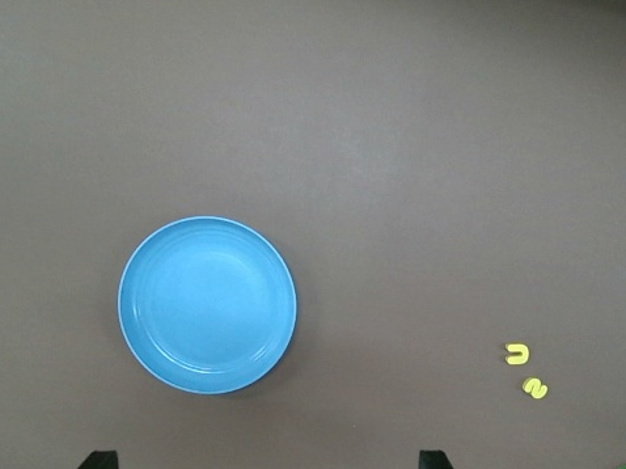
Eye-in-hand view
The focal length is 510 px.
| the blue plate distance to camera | 22.8 inches |
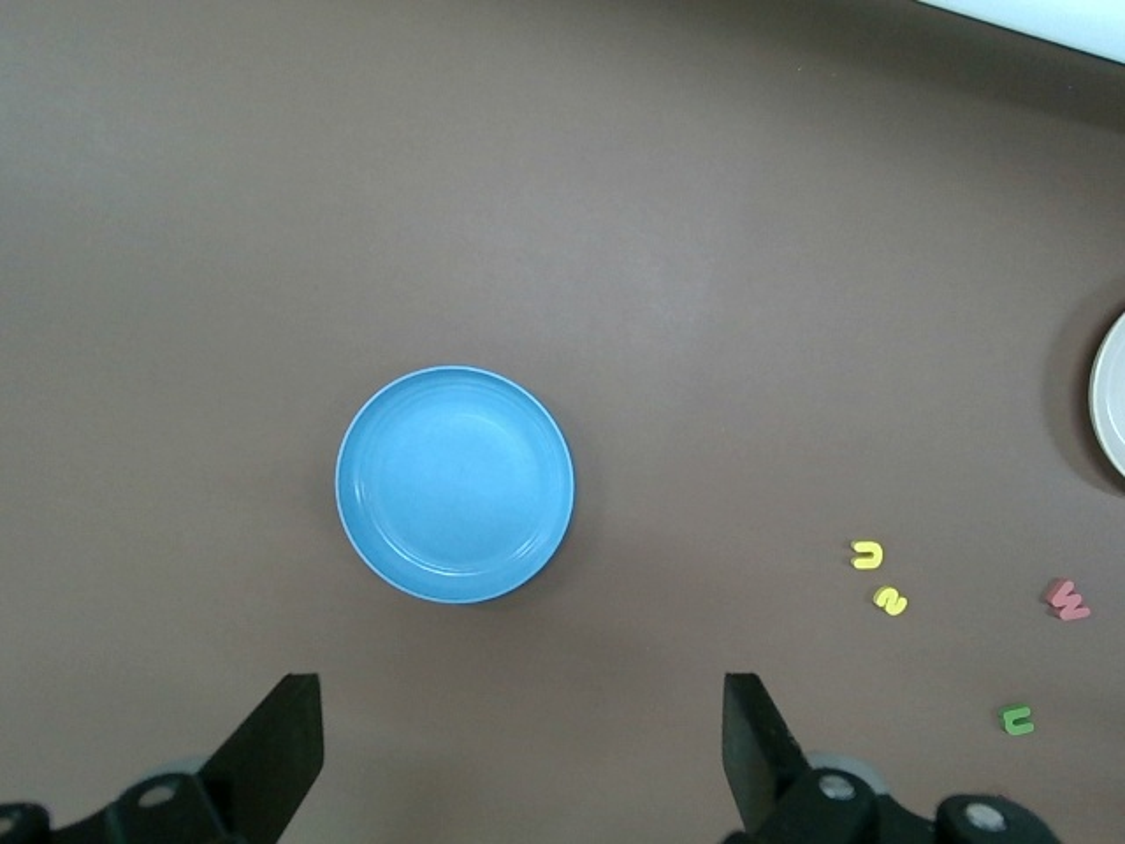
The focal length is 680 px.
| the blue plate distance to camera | 22.9 inches |
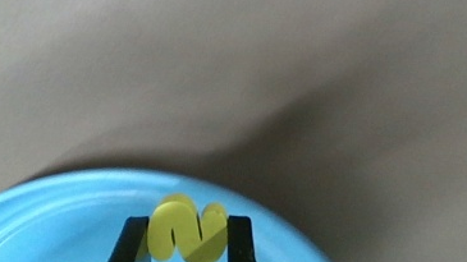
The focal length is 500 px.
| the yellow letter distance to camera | 5.9 inches |
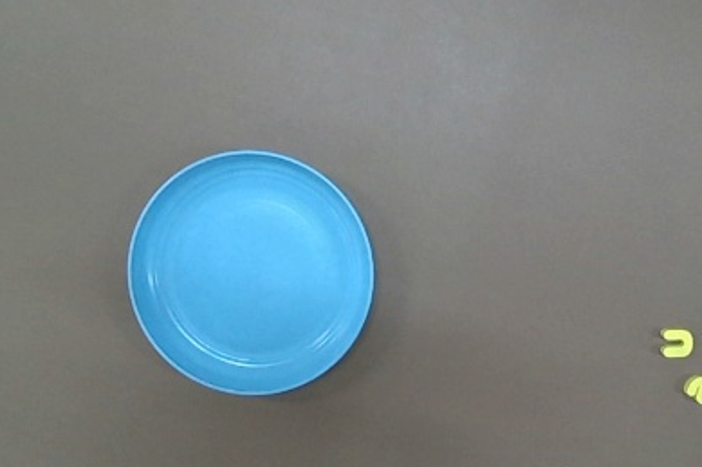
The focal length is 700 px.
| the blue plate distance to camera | 22.8 inches |
